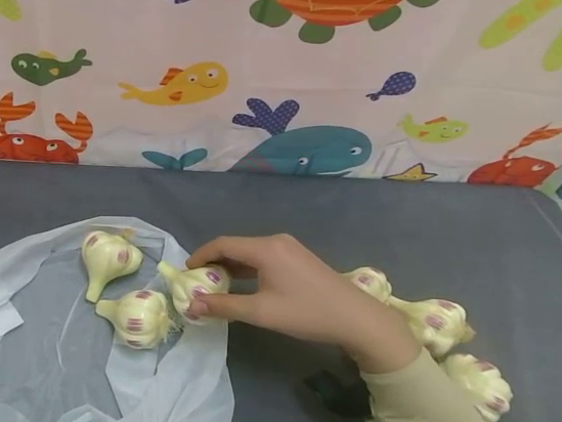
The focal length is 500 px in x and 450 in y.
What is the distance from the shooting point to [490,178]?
748 millimetres

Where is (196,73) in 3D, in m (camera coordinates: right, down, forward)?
(-0.085, -0.158, 0.501)

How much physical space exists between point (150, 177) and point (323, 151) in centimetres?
22.0

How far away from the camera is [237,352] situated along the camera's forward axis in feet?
1.67

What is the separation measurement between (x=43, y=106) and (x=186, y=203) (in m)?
0.21

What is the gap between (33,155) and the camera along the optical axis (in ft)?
1.84

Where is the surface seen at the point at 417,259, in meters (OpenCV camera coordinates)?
(0.152, 0.060, 0.639)

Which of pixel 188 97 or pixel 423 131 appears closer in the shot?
pixel 188 97

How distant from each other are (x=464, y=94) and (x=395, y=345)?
0.34 metres

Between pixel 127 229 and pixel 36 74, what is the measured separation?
0.673 ft

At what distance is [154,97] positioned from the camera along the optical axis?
0.51 m

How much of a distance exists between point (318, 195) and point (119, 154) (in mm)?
260

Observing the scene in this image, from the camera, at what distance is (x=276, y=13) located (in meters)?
0.46

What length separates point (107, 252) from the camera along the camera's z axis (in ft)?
1.54

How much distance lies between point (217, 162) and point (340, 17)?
24.1 centimetres

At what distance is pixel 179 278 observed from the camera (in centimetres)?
45.7

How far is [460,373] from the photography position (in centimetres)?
51.0

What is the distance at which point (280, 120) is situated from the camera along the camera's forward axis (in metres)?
0.58

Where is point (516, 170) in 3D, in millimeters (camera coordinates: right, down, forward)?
(297, -62, 739)
